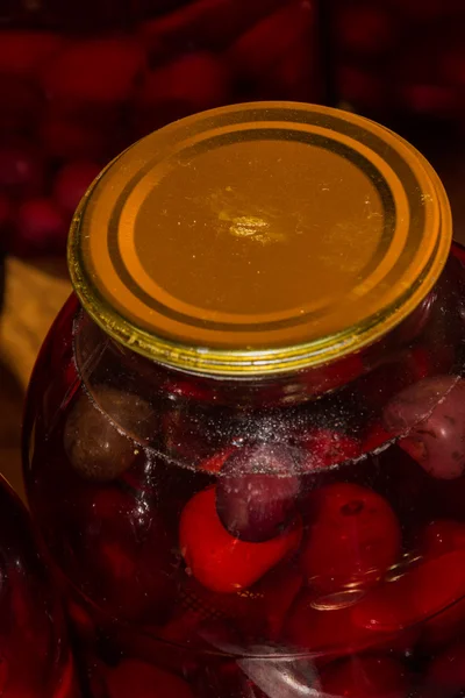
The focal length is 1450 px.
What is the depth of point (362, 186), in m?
0.329
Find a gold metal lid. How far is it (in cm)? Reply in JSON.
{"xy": [260, 239], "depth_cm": 32.2}
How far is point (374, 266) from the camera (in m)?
0.312
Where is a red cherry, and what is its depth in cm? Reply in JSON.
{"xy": [227, 549], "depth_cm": 33.5}
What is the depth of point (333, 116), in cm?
34.6
